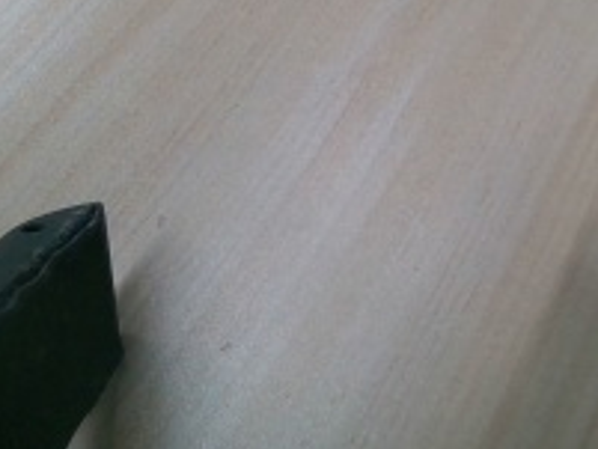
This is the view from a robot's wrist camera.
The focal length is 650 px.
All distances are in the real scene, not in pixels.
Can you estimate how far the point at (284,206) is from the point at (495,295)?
about 1.5 in
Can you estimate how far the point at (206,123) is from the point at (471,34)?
about 2.2 in
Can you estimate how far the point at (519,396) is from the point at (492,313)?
about 0.5 in
